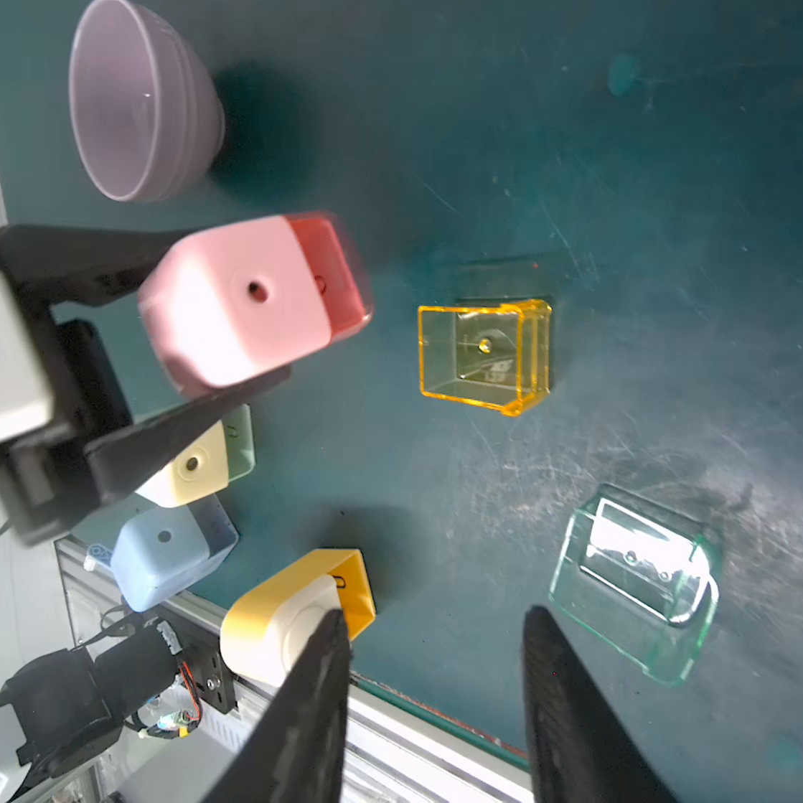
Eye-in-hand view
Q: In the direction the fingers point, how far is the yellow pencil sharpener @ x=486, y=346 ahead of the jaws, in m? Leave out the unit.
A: 0.172
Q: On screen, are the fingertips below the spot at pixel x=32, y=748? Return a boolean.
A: false
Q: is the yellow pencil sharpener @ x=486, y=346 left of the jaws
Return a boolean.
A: false
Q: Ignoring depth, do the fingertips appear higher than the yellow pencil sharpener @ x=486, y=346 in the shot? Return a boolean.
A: false
